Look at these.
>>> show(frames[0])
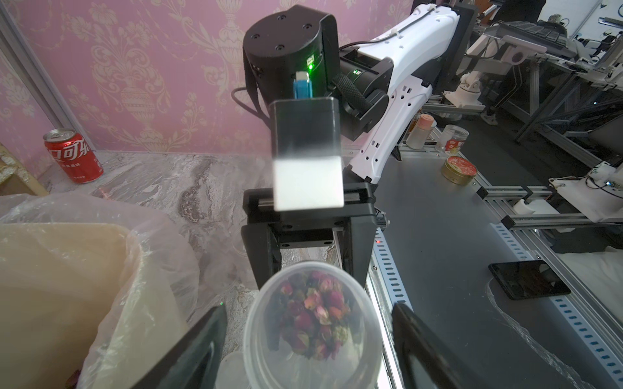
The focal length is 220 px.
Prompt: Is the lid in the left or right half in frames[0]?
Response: right

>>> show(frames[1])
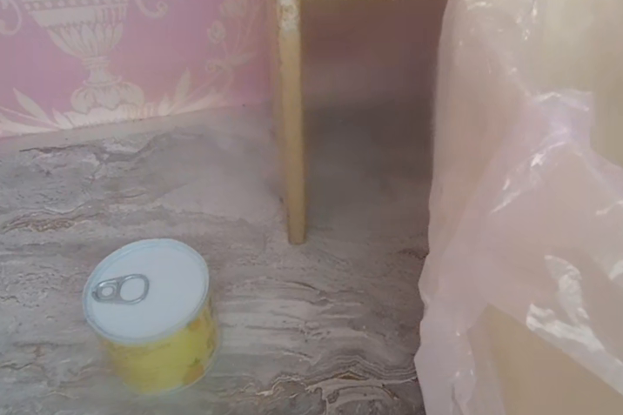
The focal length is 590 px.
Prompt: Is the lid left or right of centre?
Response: left

